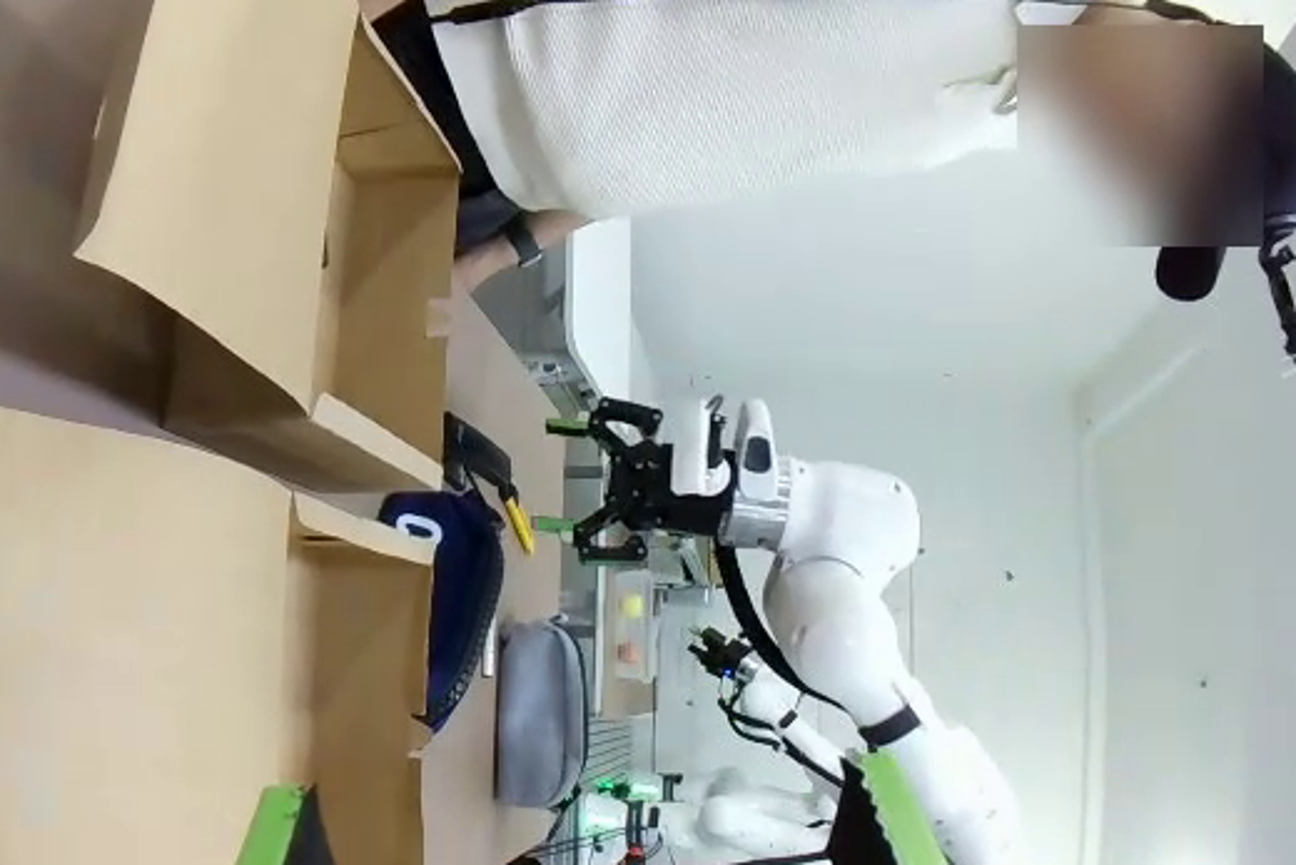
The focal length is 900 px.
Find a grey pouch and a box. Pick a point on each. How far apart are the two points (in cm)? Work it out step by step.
Grey pouch: pixel (542, 734), depth: about 99.2 cm
Box: pixel (275, 180), depth: about 35.7 cm
Difference across the image: about 37.5 cm
Depth difference = 99.2 - 35.7 = 63.5 cm
Total distance = sqrt(difference across the image^2 + depth difference^2) = sqrt(37.5^2 + 63.5^2) = 73.7 cm
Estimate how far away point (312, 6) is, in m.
0.37
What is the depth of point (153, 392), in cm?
42.3
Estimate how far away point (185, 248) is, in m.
0.29
